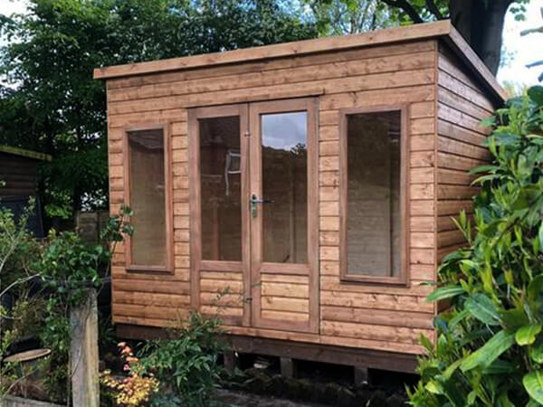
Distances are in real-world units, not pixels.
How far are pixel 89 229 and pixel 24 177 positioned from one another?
260 cm

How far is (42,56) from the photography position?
31.8 ft

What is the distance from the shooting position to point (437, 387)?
127 cm

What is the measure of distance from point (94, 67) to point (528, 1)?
27.2 ft

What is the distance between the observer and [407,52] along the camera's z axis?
3498 millimetres

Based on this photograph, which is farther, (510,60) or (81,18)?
(510,60)

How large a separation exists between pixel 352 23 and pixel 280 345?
1226 cm

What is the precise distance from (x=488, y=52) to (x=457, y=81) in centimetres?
479

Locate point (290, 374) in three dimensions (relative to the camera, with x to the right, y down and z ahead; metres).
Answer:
(0.15, 1.41, 4.03)

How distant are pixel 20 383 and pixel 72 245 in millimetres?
1116

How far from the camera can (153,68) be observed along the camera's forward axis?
14.7 feet

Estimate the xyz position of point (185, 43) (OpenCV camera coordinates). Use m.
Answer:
(-1.64, -3.07, 9.43)

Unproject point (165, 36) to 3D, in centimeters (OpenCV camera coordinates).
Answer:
(-205, -321, 947)

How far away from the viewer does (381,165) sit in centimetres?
377

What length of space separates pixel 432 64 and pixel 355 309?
6.14ft

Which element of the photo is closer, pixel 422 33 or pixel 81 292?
pixel 81 292

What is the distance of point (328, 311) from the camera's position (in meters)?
3.80

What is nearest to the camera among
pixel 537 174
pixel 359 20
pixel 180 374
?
pixel 537 174

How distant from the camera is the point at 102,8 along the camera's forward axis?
1014cm

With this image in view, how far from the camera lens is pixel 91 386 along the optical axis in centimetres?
274

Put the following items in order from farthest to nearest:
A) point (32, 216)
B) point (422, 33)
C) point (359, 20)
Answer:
point (359, 20), point (32, 216), point (422, 33)

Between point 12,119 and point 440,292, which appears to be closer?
point 440,292

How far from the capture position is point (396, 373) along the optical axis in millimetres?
4048
